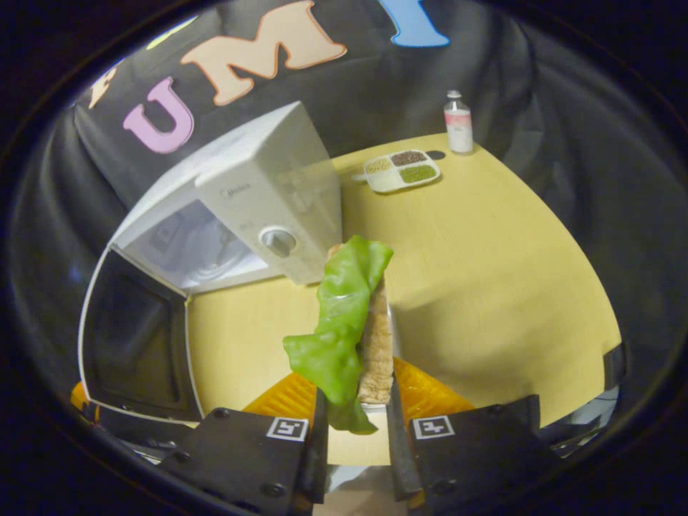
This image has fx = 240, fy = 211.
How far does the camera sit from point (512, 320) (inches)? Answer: around 9 in
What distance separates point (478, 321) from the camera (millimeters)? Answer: around 236 mm
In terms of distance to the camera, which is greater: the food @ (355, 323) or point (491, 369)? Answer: point (491, 369)
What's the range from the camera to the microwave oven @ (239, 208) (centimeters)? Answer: around 22 cm
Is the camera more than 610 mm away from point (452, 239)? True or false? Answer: false
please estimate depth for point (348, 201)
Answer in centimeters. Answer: around 47 cm
